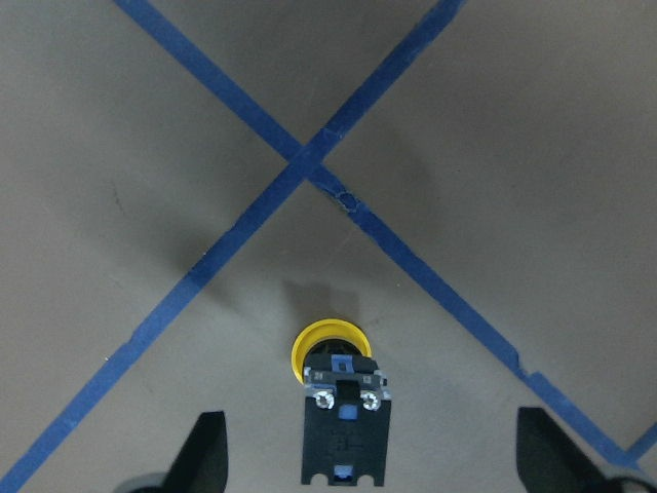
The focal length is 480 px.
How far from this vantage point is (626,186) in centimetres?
23.3

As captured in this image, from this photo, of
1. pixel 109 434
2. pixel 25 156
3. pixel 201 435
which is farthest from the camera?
pixel 109 434

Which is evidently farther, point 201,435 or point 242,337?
point 242,337

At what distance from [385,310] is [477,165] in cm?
8.2

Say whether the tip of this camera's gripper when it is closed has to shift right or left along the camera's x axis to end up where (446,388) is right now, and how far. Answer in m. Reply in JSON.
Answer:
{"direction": "right", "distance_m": 0.046}

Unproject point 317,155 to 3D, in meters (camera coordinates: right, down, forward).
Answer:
(-0.006, -0.043, 0.219)

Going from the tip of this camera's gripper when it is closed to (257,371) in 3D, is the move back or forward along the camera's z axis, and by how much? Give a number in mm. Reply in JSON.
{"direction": "forward", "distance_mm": 73}

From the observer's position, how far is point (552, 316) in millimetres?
241

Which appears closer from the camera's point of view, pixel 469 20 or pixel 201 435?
pixel 201 435

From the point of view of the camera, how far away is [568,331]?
0.798 feet

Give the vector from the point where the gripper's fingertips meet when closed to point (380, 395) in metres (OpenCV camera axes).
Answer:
(0.004, -0.007, 0.003)

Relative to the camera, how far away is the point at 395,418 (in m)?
0.244

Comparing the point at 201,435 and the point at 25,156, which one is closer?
the point at 201,435

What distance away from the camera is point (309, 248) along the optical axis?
0.226 meters

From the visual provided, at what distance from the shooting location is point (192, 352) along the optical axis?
9.04 inches

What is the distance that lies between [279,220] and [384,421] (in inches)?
4.06

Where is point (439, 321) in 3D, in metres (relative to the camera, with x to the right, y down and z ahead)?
(0.054, 0.037, 0.237)

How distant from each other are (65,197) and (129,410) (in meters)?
0.105

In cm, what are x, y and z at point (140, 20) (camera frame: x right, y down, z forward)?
(-8.2, -9.8, 20.4)

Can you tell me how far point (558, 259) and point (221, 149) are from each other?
17.2cm

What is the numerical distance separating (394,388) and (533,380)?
73 millimetres

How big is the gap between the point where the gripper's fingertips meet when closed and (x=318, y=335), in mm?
70

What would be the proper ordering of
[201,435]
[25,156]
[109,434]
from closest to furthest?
[201,435] < [25,156] < [109,434]

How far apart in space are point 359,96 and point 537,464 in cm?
16.1

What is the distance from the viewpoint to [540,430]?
128mm

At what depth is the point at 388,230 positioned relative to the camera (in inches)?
8.95

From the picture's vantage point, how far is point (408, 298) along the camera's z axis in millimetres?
234
